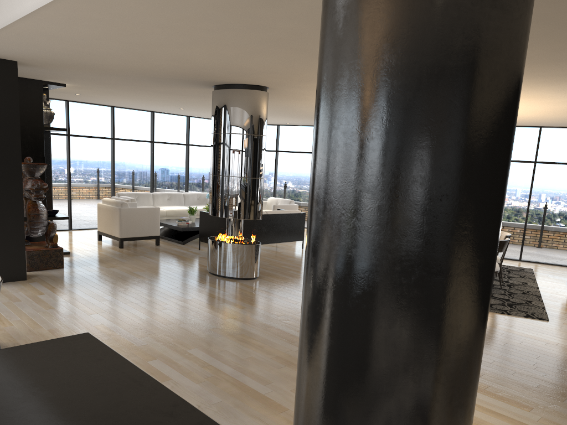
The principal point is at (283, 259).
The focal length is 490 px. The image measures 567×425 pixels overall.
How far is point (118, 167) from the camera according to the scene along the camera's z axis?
11.2m

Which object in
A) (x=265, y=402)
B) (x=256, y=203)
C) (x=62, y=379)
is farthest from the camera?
(x=256, y=203)

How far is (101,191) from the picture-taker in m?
11.1

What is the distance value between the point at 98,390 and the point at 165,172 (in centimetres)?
1129

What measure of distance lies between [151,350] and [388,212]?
3047 millimetres

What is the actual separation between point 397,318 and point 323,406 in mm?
558

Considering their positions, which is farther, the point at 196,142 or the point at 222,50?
the point at 196,142

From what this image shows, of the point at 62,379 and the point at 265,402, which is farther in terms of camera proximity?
the point at 265,402

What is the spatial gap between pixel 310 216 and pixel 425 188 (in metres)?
0.53

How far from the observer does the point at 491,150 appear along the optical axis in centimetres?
200

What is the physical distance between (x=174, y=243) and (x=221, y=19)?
6.66 m

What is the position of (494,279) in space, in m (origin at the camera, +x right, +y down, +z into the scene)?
(3.54, 0.33, 8.20)

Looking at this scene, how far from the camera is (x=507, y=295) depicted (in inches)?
282

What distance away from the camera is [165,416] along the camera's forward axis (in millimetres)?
1233

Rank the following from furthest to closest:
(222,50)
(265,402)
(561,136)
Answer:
(561,136) > (222,50) > (265,402)

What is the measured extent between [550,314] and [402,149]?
5.41 metres

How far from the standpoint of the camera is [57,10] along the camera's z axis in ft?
12.0

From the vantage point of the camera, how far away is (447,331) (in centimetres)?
212

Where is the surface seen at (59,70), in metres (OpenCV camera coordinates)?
(-2.93, -2.48, 6.39)

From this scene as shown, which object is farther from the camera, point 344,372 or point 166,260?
point 166,260

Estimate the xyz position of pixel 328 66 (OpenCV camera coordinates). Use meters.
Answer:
(0.19, -0.82, 2.06)

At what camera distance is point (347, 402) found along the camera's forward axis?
2.20 m

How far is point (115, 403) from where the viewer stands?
4.21 feet
